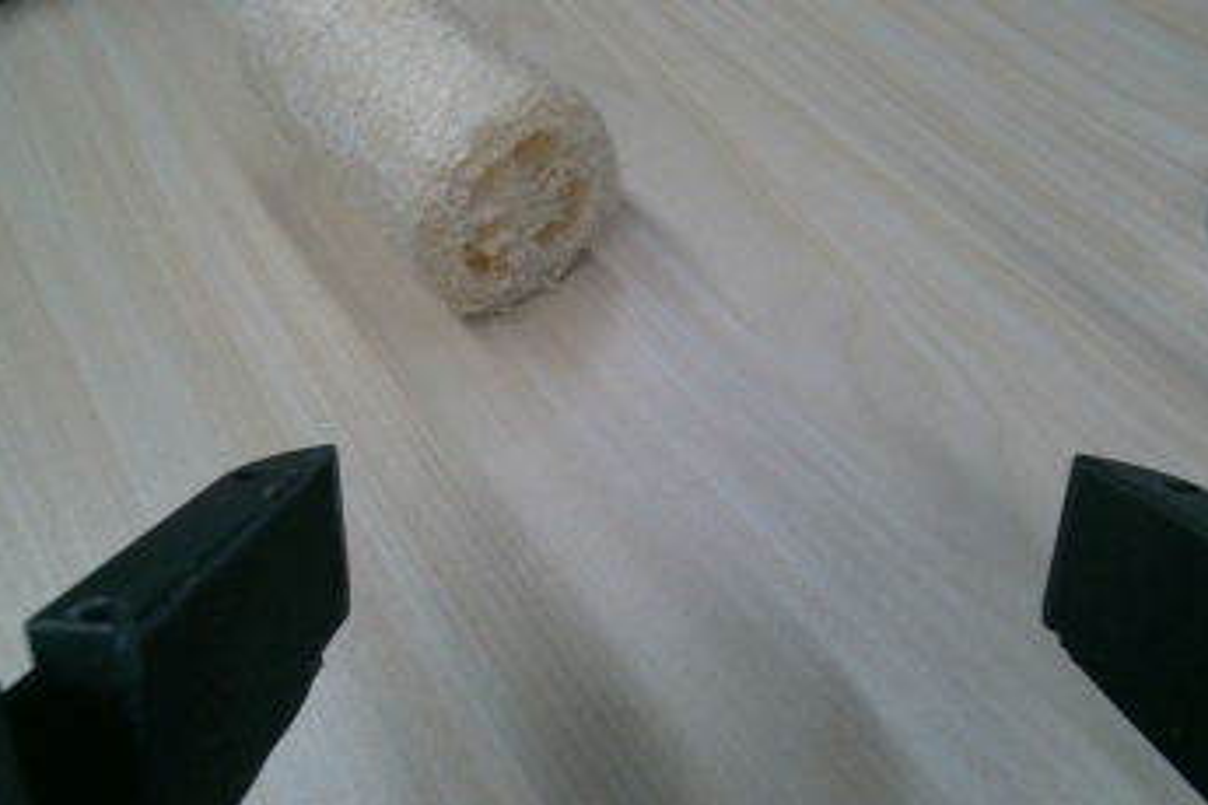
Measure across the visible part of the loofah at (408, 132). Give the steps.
Physical size ≈ 3.9 cm
Opposite edges: (351, 184), (503, 49)
Size in pixels = sqrt((503 - 351)^2 + (184 - 49)^2) = 203 px
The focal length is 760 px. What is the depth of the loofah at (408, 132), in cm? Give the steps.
Distance from the camera = focal length * physical size / size in pixels = 760 * 3.9 / 203 = 14.6 cm
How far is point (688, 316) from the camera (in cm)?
17.0
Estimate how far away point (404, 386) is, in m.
0.162
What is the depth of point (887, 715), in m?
0.129
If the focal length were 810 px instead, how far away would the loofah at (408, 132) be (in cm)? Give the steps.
Distance from the camera = focal length * physical size / size in pixels = 810 * 3.9 / 203 = 15.6 cm
